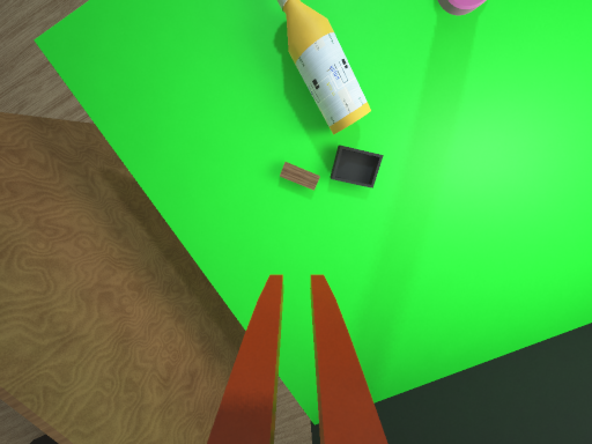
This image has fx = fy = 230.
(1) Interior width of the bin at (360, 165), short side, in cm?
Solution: 5
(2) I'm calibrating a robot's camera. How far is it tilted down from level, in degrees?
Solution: 72
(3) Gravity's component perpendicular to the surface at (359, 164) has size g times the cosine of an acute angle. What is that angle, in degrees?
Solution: 0
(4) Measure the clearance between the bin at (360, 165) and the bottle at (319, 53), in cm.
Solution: 2
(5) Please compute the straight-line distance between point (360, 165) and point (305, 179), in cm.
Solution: 11
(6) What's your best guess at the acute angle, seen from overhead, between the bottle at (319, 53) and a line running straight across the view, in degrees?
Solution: 58
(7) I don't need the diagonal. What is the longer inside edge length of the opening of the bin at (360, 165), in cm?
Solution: 7
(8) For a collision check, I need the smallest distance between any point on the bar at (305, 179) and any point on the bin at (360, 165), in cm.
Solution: 2
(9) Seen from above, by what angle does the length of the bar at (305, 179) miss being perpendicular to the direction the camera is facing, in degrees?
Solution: 22
